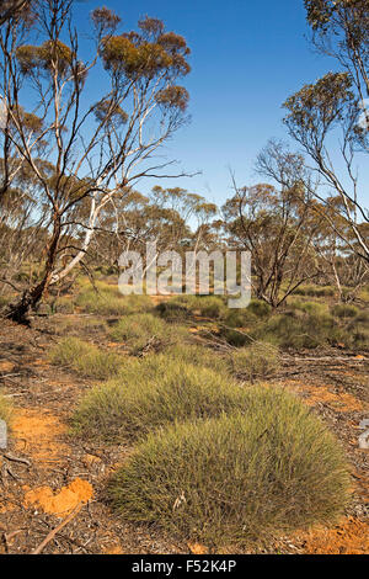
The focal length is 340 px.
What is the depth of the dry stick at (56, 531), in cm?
197.3
